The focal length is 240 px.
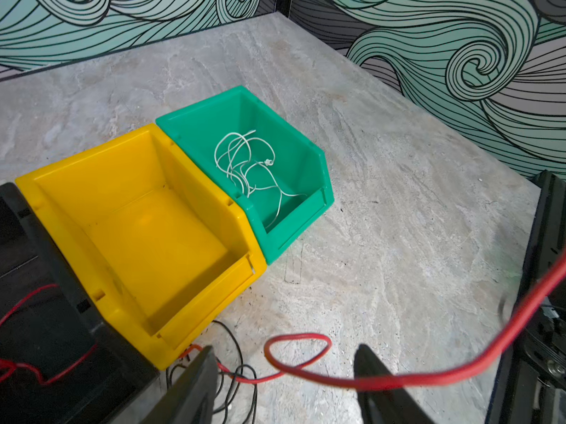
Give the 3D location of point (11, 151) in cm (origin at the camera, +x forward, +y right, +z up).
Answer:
(29.5, -33.0, 6.9)

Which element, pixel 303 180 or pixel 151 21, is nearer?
pixel 303 180

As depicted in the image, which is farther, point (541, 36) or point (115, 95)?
point (541, 36)

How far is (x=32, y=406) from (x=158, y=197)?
196 millimetres

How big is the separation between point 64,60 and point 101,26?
0.280 ft

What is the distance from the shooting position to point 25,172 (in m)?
0.284

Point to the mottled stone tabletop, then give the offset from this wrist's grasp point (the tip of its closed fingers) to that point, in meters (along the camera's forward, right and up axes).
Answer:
[409,220], offset (0.258, 0.188, 0.041)

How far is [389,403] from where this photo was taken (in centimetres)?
6.3

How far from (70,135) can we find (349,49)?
62.5 centimetres

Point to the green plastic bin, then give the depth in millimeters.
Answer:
[321, 198], 292 millimeters

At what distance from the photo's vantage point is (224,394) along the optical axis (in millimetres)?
208

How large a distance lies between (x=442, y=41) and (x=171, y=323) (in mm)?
666

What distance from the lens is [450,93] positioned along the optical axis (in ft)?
1.746

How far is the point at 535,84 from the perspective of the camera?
17.46 inches

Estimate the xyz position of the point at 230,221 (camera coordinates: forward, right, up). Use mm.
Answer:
(224, -49, -9)

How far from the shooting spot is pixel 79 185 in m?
0.224

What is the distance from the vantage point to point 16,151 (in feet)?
0.971

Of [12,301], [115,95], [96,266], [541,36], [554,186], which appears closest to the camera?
[96,266]

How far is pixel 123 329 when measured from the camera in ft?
0.533
